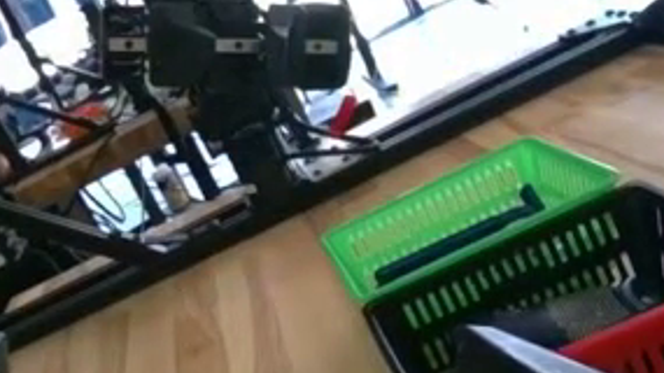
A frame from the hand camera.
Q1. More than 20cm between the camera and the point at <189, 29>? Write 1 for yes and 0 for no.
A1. 1

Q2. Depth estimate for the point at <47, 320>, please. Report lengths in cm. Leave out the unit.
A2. 74.8

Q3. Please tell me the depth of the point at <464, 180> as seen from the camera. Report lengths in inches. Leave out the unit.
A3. 20.9

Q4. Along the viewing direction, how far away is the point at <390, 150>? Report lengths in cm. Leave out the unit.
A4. 78.0

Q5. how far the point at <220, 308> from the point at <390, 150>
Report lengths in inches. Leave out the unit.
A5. 10.1

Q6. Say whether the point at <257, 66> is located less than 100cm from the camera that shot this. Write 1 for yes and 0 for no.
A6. 1

